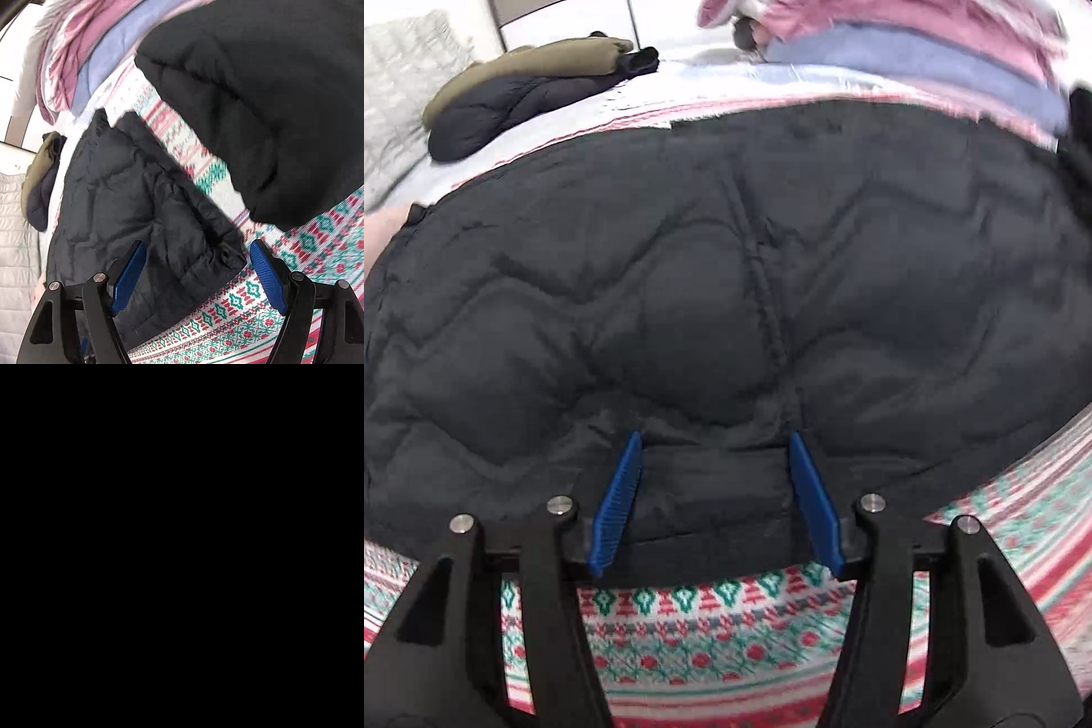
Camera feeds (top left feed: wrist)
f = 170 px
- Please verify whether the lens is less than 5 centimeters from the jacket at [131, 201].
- no
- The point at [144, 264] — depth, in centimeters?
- around 10.9 centimeters
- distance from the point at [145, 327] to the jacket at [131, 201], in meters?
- around 0.113 meters
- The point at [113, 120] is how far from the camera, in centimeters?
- around 32.4 centimeters
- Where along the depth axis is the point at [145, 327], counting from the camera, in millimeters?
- around 109 millimeters
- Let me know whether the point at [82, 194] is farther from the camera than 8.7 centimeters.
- yes
